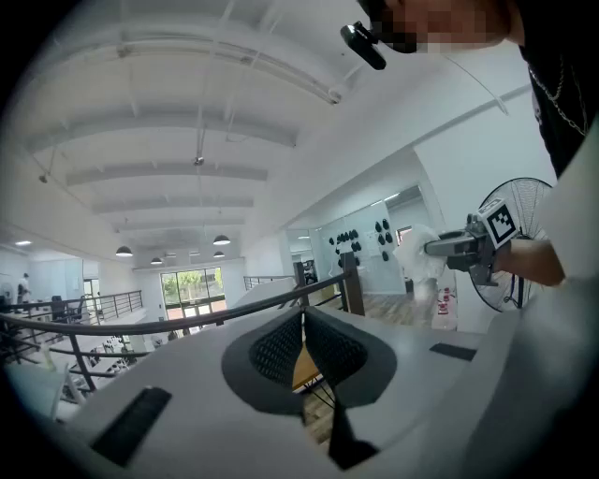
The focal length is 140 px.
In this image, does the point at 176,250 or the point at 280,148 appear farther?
the point at 176,250

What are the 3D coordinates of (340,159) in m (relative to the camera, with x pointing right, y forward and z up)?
(0.540, 1.753, 1.077)

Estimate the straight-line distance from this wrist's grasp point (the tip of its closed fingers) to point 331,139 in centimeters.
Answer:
233.2

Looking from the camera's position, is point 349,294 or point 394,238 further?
point 394,238

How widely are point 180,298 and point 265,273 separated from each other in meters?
5.148

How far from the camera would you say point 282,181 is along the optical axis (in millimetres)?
3060

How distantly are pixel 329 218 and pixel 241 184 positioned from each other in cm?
279.8

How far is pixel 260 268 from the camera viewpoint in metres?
5.125

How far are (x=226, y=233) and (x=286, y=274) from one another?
4.110m

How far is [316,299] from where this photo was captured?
3.920 meters

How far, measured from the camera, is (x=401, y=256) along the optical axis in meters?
0.262

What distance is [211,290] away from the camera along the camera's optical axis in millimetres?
6352

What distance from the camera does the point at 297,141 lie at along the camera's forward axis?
2.447m

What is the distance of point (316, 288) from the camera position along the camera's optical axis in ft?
4.630

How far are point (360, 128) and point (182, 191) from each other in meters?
4.380

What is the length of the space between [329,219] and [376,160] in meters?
2.956

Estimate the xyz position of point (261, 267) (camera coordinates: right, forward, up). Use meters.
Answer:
(-1.446, 5.065, -1.079)

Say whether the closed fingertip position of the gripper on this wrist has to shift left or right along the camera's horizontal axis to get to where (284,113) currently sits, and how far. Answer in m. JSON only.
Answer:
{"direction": "left", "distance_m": 0.282}

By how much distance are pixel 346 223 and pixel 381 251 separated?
4.128ft

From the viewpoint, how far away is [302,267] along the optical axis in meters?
2.924

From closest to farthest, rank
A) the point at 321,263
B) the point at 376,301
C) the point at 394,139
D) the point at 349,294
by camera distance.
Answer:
the point at 394,139
the point at 349,294
the point at 376,301
the point at 321,263

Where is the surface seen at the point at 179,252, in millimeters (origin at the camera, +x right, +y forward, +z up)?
(-5328, 5073, -621)

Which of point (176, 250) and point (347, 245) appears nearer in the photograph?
point (347, 245)

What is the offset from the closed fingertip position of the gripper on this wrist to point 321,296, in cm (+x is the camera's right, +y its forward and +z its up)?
(61.2, 390.5, -168.4)

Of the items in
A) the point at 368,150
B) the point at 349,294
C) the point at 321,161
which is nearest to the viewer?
the point at 368,150

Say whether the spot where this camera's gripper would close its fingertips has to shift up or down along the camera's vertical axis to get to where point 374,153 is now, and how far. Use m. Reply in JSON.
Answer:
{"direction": "up", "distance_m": 1.009}

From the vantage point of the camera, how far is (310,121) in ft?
6.910
